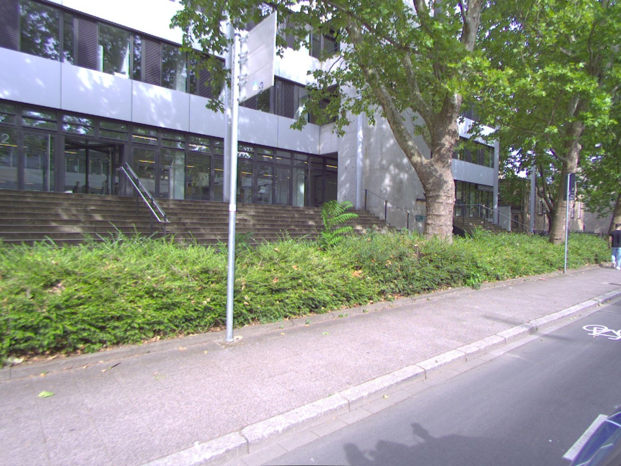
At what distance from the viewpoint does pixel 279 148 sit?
21.2 meters

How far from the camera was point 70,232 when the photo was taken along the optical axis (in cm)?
922

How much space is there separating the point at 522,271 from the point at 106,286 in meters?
10.6

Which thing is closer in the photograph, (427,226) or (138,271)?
(138,271)

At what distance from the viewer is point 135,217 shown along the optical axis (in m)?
11.1

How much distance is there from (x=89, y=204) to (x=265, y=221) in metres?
5.59

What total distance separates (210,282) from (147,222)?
6926mm

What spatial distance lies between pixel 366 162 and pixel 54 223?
14462 mm

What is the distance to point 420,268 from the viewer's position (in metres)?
7.60

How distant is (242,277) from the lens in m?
5.22

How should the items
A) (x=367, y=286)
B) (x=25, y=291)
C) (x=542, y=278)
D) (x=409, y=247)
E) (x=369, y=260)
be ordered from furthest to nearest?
(x=542, y=278), (x=409, y=247), (x=369, y=260), (x=367, y=286), (x=25, y=291)

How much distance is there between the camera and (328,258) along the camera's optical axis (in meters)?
6.81

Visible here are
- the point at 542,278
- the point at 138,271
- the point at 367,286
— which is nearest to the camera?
the point at 138,271

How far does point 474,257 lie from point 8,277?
824cm

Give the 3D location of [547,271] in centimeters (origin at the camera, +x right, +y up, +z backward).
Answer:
(728, -114, -1192)

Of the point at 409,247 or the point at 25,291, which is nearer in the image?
the point at 25,291

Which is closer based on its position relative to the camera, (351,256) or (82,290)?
(82,290)

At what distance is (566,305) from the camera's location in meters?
7.60

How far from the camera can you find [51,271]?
4.02 m

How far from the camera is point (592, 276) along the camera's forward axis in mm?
11917

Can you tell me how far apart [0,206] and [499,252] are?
1330 cm

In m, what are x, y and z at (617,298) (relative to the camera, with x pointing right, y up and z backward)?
(7.02, -1.45, -8.87)

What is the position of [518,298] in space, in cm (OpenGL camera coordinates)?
(421, -128, -783)
